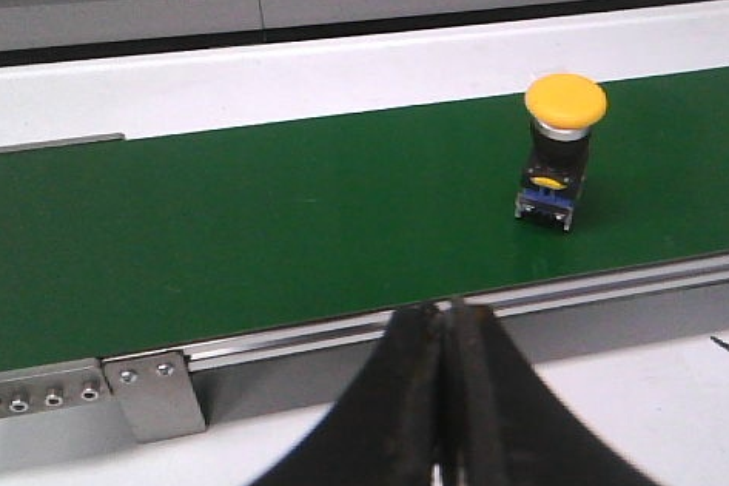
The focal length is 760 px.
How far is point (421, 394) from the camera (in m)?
0.086
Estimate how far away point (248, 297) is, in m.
0.359
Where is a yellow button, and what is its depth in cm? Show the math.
Pixel: (564, 101)
Edge pixels: (526, 101), (606, 101)
Apparent size = 606 - 526 = 80 px
Real size ~ 3.8 cm
Depth = focal length * real size / apparent size = 760 * 3.8 / 80 = 36.1 cm
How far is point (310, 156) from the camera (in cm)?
43.4
